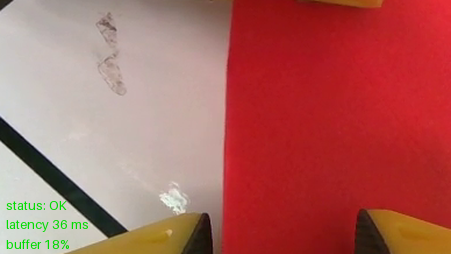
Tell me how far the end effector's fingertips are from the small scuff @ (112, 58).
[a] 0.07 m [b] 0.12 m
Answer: [a] 0.07 m
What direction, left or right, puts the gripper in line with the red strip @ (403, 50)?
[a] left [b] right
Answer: [b] right
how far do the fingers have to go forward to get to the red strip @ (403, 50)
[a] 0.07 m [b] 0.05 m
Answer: [b] 0.05 m
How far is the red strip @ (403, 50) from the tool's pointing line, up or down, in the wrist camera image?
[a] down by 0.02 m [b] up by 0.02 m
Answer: [b] up by 0.02 m
